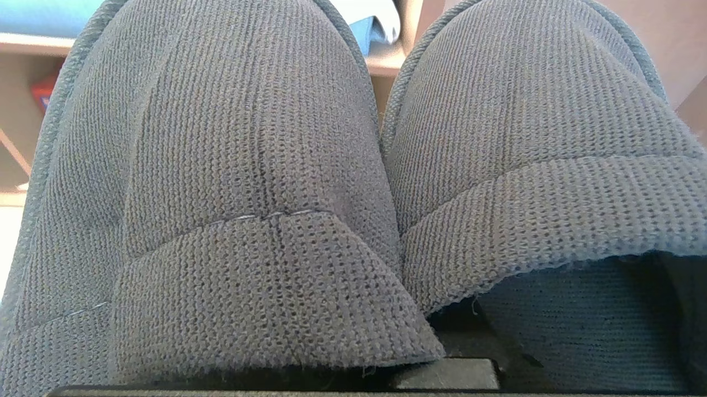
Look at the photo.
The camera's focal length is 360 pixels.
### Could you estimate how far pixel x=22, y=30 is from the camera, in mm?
Approximately 596 mm

